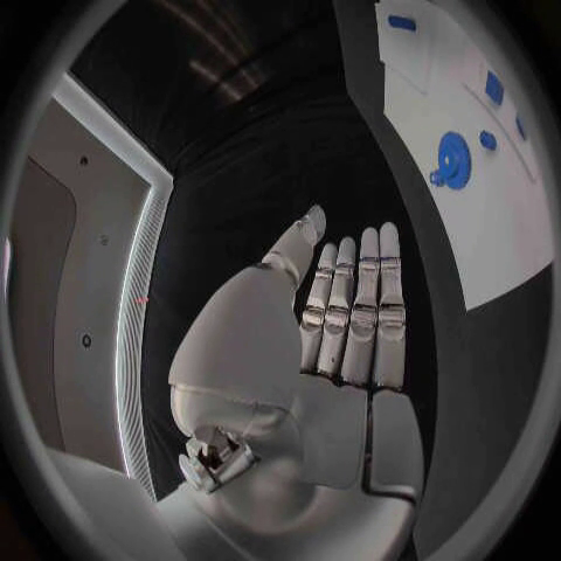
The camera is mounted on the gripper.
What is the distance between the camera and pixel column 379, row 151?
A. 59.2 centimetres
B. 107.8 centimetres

A. 59.2 centimetres

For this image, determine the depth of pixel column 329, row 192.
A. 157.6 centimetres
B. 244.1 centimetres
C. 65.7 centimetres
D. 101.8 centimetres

C. 65.7 centimetres

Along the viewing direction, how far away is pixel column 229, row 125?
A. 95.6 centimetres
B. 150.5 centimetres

A. 95.6 centimetres

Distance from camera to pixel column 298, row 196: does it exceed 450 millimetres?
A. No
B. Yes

B. Yes

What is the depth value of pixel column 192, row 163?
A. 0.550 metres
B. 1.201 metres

B. 1.201 metres

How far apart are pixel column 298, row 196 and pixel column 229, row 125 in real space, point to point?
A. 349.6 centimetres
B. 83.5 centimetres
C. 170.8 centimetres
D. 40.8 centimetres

B. 83.5 centimetres

